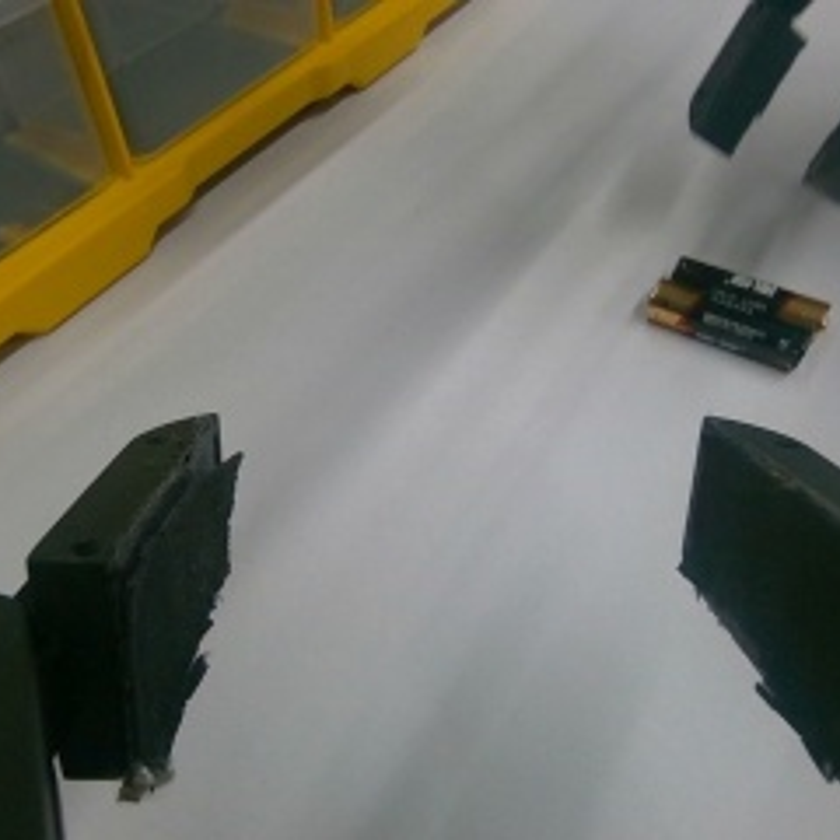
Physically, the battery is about 5 cm in length.
